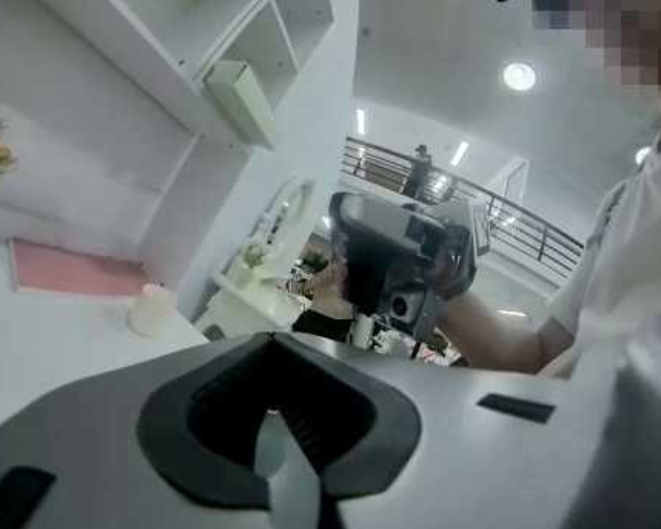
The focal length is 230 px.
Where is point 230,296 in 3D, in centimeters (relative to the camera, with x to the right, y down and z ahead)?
(-50.2, 17.9, 112.2)

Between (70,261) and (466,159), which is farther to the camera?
(466,159)

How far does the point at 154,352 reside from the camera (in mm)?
382

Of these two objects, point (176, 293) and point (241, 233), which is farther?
point (241, 233)

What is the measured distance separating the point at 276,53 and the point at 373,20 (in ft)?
15.73

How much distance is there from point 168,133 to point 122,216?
30.0cm

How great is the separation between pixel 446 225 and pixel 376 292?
3.69 inches

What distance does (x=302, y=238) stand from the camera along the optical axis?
2188mm

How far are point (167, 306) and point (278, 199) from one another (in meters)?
1.04

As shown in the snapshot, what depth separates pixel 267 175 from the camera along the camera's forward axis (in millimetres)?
1111

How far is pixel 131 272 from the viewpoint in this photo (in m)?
0.54

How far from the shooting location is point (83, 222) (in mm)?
393

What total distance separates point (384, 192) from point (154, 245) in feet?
13.89

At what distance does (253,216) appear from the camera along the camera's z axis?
3.972 feet

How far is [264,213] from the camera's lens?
1.31 m

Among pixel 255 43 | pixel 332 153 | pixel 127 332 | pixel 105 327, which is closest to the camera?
pixel 105 327

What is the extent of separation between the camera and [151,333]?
0.41 m

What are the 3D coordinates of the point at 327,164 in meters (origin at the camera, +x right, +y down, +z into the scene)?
(-0.002, -0.860, 1.904)

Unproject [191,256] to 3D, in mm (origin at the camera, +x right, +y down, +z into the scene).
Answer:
(-390, -11, 584)

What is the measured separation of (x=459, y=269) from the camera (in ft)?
0.66

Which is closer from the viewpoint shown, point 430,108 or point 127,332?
point 127,332

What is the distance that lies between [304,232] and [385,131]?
4053mm

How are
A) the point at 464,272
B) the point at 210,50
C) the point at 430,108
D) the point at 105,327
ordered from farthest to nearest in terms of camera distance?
the point at 430,108, the point at 105,327, the point at 210,50, the point at 464,272
